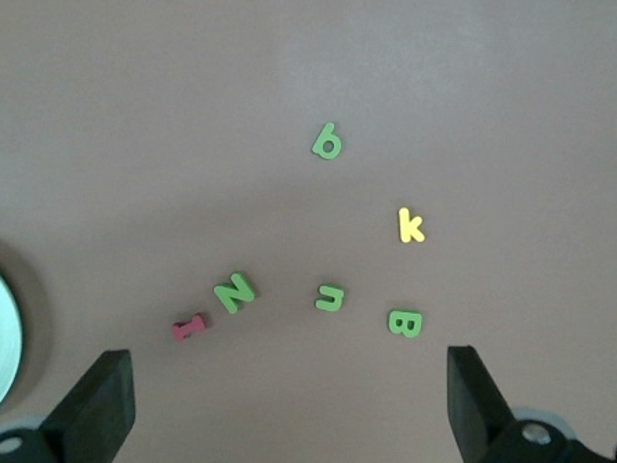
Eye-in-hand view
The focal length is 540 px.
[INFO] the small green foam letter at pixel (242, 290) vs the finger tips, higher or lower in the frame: Higher
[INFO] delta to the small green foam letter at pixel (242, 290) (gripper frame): Left 6.7 centimeters, down 10.6 centimeters, forward 34.3 centimeters
